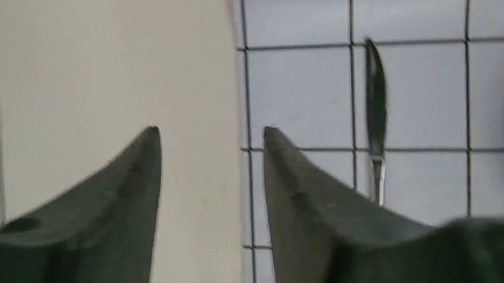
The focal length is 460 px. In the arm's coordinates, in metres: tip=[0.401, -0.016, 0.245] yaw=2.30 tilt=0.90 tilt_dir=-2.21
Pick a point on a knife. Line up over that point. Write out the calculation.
Knife: pixel (376, 110)
Spot straight below the gripper: (282, 103)
Error right in the picture ≈ 0.072 m
Error up in the picture ≈ -0.005 m
Picture right, in the arm's axes = (cos(yaw), sin(yaw)) = (cos(2.30), sin(2.30)) = (-0.666, 0.746)
Picture up, in the arm's axes = (-sin(yaw), cos(yaw)) = (-0.746, -0.666)
Move = error right × picture right + error up × picture up = 0.072 × (-0.666, 0.746) + (-0.005) × (-0.746, -0.666) = (-0.044, 0.057) m
New position = tip + move = (0.401, -0.016) + (-0.044, 0.057) = (0.357, 0.041) m
Distance to move = √((-0.044)² + 0.057²) = 0.072 m
Already lined up (within 0.02 m)? 0.072 ≥ 0.02, so no
